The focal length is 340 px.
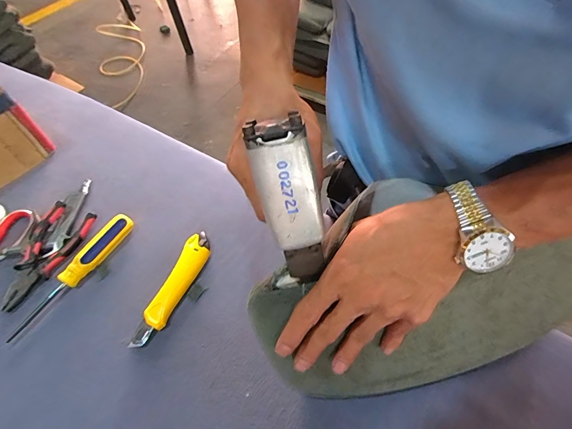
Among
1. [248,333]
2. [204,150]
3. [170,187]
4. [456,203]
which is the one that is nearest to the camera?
[456,203]

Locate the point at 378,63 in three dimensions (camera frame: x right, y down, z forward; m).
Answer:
(0.069, -0.111, 0.244)

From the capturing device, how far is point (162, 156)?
0.638m

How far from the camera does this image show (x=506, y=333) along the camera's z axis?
33.2cm

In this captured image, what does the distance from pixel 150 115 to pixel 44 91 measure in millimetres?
1086

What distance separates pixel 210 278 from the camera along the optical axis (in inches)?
18.87

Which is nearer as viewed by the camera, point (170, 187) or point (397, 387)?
point (397, 387)

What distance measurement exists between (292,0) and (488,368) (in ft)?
1.461

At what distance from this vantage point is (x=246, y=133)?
218 millimetres

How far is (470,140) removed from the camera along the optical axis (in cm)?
22.8

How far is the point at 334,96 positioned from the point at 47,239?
0.455 metres

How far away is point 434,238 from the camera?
0.226 metres

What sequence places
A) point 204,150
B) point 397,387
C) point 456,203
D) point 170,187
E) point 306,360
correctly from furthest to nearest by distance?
1. point 204,150
2. point 170,187
3. point 397,387
4. point 306,360
5. point 456,203

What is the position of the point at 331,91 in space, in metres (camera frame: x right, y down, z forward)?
(0.051, -0.134, 0.367)

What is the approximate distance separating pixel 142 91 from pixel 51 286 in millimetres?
1683

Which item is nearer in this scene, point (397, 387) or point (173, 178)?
point (397, 387)

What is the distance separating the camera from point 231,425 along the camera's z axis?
0.382m

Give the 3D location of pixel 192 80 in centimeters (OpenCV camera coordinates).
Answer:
(-51.4, -75.4, 196.3)

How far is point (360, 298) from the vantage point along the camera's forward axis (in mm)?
247

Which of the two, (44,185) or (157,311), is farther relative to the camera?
(44,185)

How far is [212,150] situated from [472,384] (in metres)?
1.503

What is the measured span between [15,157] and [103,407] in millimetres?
431

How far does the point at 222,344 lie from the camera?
1.398 ft
